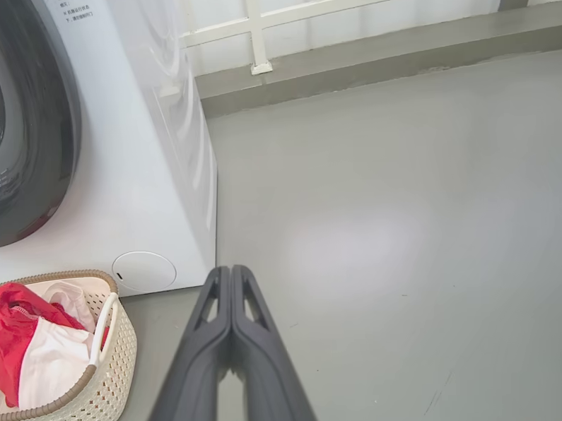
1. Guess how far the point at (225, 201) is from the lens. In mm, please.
865 mm.
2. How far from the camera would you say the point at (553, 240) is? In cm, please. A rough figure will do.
66 cm.
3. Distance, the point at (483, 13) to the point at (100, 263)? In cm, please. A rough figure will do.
157 cm.
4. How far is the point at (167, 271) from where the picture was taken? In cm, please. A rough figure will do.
58 cm.
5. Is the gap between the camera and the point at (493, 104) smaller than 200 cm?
Yes.
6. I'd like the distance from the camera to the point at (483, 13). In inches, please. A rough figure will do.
57 in.
